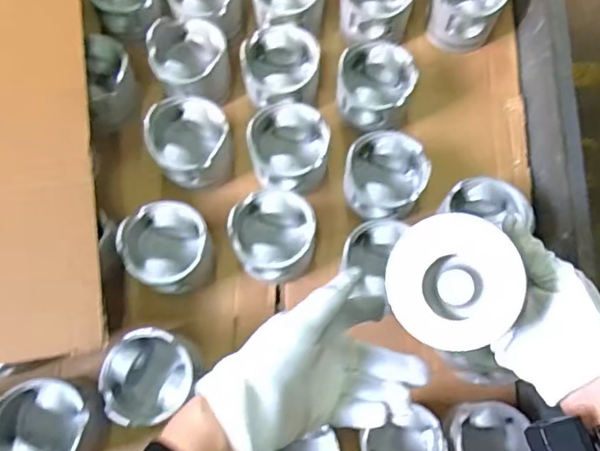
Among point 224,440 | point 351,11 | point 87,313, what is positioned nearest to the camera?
point 224,440

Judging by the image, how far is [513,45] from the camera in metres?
0.764

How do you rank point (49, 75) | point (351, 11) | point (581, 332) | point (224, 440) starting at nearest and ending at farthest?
point (224, 440)
point (581, 332)
point (49, 75)
point (351, 11)

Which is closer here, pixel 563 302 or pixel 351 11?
pixel 563 302

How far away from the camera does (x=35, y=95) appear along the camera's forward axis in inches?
24.97

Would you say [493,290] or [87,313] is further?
[87,313]

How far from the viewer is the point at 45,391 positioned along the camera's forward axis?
22.84 inches

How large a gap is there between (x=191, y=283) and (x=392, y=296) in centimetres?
32.3

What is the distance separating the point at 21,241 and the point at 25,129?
0.123m

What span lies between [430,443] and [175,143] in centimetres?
47.4

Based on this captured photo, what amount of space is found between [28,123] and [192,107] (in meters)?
0.179

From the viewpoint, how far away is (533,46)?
28.03 inches

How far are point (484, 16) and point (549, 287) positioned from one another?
0.441 m

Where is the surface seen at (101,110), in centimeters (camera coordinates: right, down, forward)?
(-24.2, -14.0, 70.0)

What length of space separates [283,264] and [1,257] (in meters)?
0.295

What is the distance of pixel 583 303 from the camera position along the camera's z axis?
389mm

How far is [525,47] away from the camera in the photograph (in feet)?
2.457

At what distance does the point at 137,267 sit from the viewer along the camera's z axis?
2.030 feet

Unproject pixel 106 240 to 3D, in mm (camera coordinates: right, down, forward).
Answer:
(-214, 16, 634)

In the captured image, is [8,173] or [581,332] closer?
[581,332]

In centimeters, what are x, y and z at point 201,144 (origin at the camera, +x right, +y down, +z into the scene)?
(-12.2, -10.1, 70.6)

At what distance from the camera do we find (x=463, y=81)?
74.5 centimetres

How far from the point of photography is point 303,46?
698 mm
